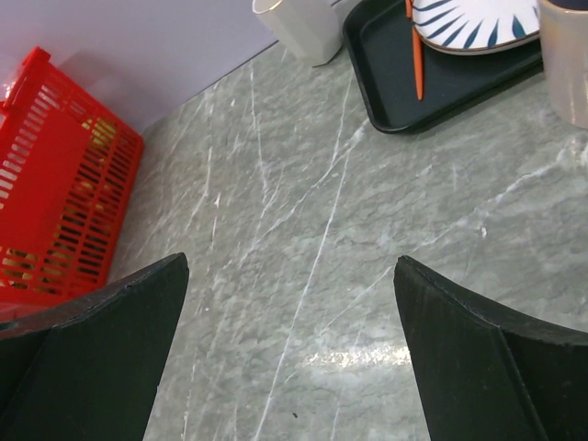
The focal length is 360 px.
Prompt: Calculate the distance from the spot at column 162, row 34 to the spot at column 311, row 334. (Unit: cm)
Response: 57.9 cm.

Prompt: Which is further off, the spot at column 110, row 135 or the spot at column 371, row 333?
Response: The spot at column 110, row 135.

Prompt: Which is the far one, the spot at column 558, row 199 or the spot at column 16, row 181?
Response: The spot at column 16, row 181.

